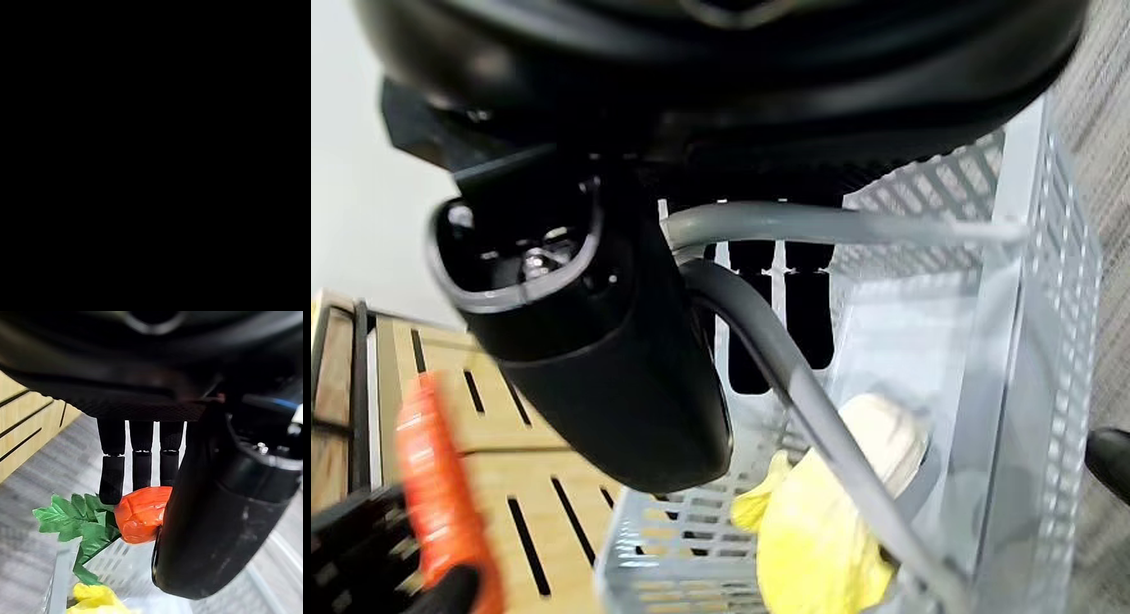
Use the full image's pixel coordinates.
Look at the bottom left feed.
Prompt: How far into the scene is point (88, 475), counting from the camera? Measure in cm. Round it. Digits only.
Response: 82

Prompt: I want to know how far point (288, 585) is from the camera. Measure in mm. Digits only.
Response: 1028

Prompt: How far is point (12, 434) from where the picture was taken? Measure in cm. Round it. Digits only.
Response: 47

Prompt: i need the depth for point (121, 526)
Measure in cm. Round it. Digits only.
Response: 13

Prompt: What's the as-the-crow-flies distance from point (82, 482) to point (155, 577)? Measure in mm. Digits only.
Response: 755

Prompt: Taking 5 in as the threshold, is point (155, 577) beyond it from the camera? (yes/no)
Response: No.

